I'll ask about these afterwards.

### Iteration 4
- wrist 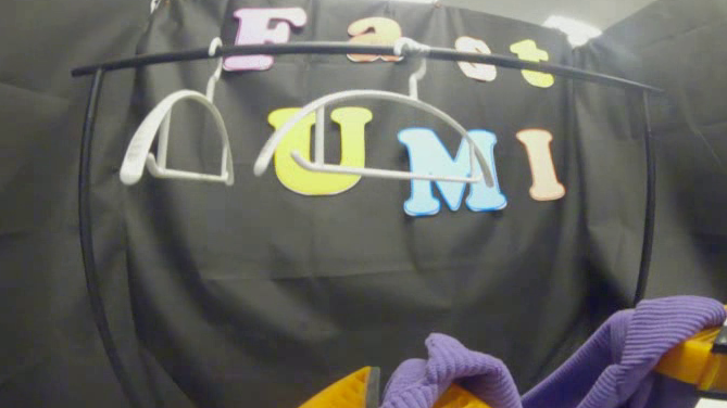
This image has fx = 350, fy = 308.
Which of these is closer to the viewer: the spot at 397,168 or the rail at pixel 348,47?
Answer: Between the rail at pixel 348,47 and the spot at 397,168, the nearer to the camera turns out to be the rail at pixel 348,47.

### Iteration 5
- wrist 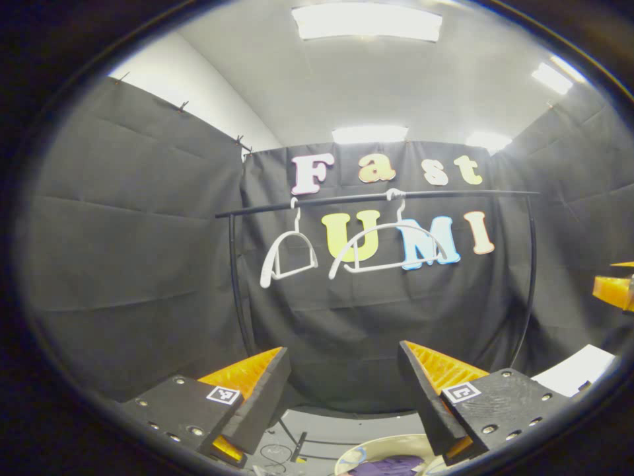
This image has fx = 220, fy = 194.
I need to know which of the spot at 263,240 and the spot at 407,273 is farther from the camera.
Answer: Of the spot at 263,240 and the spot at 407,273, the one sitting further away is the spot at 263,240.
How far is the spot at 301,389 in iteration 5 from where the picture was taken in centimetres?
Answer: The image puts the spot at 301,389 in iteration 5 at a depth of 102.3cm.
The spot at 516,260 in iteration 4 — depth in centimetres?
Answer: The spot at 516,260 in iteration 4 appears at a camera distance of 104.8cm.
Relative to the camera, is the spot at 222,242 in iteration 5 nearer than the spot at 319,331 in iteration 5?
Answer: No
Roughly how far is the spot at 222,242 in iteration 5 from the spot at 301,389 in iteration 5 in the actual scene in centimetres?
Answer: The spot at 301,389 in iteration 5 lies at a distance from the spot at 222,242 in iteration 5 of about 118.6cm.
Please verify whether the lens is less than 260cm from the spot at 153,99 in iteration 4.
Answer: Yes
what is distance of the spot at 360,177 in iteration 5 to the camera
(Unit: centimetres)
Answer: The spot at 360,177 in iteration 5 has a depth from the camera of 139.4cm.
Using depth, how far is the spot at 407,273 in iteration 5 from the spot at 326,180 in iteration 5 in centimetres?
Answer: The straight-line distance between the spot at 407,273 in iteration 5 and the spot at 326,180 in iteration 5 is 89.5cm.
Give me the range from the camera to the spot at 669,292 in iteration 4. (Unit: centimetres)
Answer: The distance between the lens and the spot at 669,292 in iteration 4 is 80.3cm.
